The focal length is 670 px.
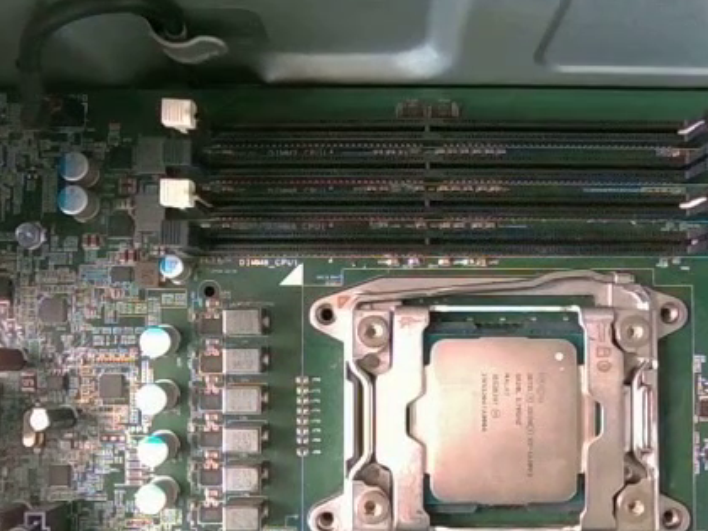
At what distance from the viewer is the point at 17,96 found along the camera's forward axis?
0.643ft

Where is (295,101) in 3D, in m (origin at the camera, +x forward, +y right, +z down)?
(0.190, -0.016, -0.045)

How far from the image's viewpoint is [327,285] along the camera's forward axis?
18.4 centimetres

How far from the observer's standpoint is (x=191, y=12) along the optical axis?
0.16 metres

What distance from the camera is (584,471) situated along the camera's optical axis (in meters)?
0.17

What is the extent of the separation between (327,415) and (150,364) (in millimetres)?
50

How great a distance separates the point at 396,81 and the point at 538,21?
0.05 meters

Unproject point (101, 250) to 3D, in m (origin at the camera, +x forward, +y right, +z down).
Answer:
(0.189, -0.069, -0.004)

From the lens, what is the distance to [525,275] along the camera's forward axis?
180 mm

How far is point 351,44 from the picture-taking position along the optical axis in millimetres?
178

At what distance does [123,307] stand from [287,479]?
0.07 meters

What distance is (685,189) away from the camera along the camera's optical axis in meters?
0.18

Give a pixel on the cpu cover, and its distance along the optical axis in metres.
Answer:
[373,412], 0.174 metres

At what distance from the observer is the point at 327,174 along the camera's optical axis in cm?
18.5

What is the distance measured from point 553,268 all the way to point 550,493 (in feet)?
0.20
